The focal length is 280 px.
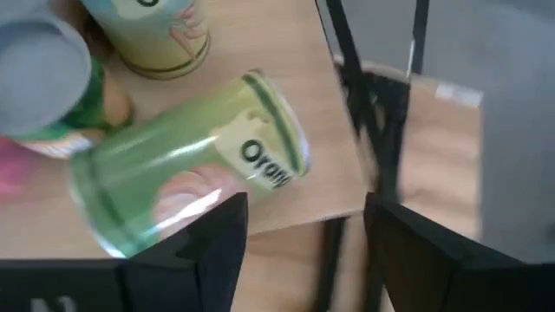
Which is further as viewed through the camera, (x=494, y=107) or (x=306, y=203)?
(x=494, y=107)

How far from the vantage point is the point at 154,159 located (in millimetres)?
141

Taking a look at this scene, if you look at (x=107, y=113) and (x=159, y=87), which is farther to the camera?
(x=159, y=87)

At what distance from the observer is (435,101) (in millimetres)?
397

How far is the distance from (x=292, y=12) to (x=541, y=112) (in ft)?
4.16

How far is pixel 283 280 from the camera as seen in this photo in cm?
31.3

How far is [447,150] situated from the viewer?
1.240ft

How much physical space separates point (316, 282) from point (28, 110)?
29.2 centimetres

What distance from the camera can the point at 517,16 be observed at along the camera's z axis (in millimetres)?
1150

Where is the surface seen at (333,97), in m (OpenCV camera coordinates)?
(0.039, -0.045, 0.210)

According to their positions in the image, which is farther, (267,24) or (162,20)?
(267,24)

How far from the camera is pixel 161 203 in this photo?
0.463 ft

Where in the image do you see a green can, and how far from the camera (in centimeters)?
(186,169), 14.3 centimeters

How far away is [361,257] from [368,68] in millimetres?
248

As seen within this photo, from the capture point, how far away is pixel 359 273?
31.4cm

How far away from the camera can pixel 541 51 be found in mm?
1115

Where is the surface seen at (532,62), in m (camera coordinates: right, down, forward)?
(0.983, -0.376, 1.096)

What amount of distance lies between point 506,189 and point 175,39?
3.782ft
